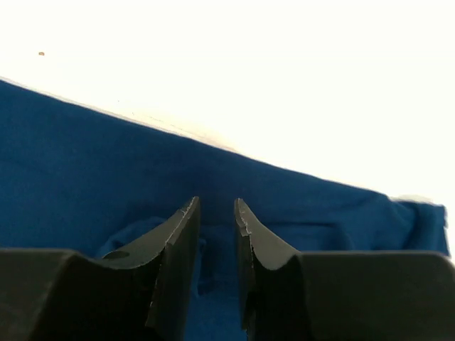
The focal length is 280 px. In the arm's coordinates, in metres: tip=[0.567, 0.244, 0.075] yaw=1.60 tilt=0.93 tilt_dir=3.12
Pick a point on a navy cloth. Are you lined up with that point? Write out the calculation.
Navy cloth: pixel (90, 179)
Spot straight below the gripper: (214, 200)
Offset right in the picture ~ -0.086 m
Offset up in the picture ~ 0.015 m
Picture right, in the arm's axes = (cos(yaw), sin(yaw)) = (cos(1.60), sin(1.60)) = (-0.029, 1.000)
Picture up, in the arm's axes = (-sin(yaw), cos(yaw)) = (-1.000, -0.029)
Move = offset right * picture right + offset up * picture up = -0.086 * (-0.029, 1.000) + 0.015 * (-1.000, -0.029) = (-0.013, -0.086) m
Target = tip + move = (0.567, 0.244) + (-0.013, -0.086) = (0.554, 0.158) m
Length of the move = sqrt((-0.013)**2 + (-0.086)**2) = 0.087 m
Lined up (within 0.02 m)? 0.087 >= 0.02, so no
